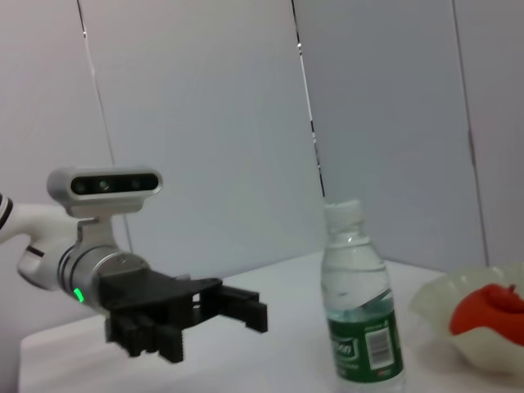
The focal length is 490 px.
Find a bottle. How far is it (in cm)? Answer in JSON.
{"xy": [359, 307], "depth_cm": 40.8}
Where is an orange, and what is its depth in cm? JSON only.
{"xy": [490, 309], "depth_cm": 44.6}
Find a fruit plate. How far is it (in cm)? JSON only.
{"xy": [442, 299], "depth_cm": 52.7}
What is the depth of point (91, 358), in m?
0.654
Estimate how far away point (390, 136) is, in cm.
81.5
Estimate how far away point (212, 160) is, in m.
0.945
